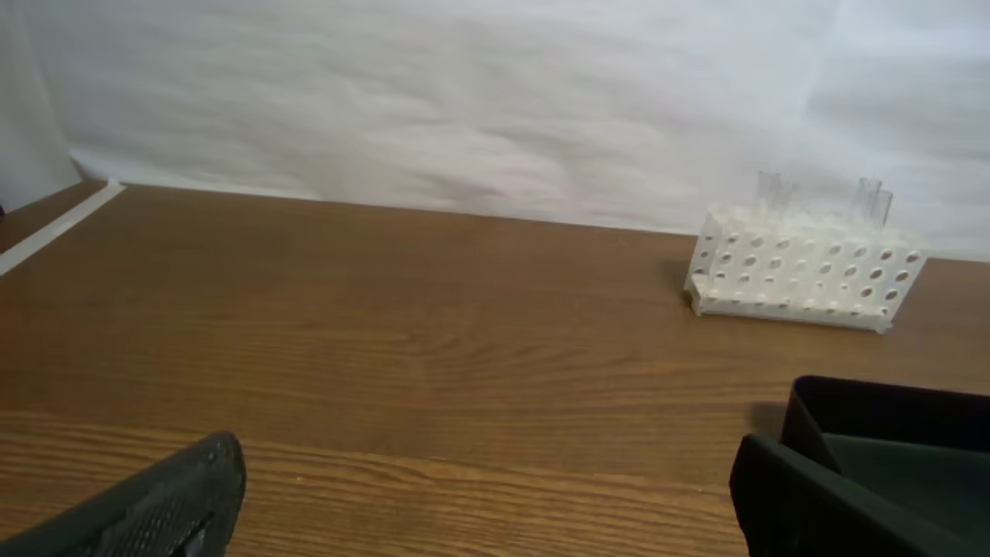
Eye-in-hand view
[request] What is the lateral distance, with direction, from the gripper tips to the rack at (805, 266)?
[reply] 26.1 centimeters right
[request] Is the gripper going to be short of the rack even after moving 18 centimeters in the direction it points? Return a boolean.
[reply] true
